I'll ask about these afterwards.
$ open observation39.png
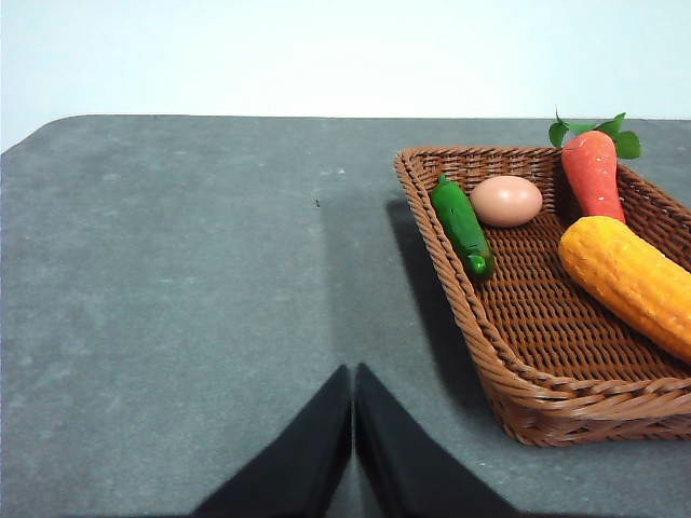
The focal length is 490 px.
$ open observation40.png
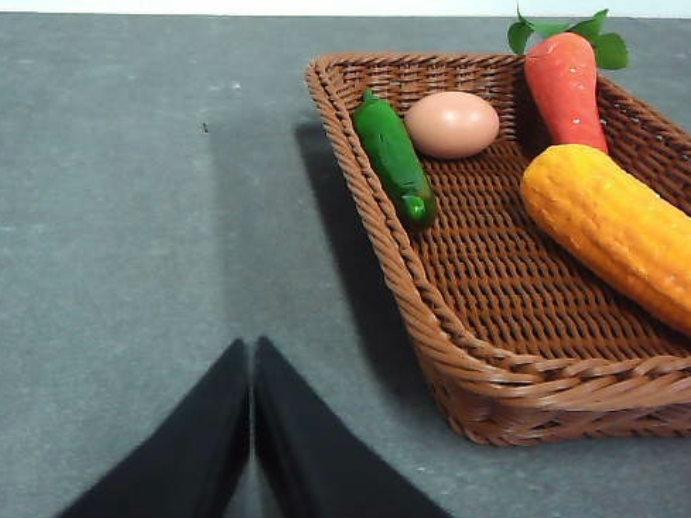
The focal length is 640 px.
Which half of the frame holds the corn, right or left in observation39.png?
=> Right
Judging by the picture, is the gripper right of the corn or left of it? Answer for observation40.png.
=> Left
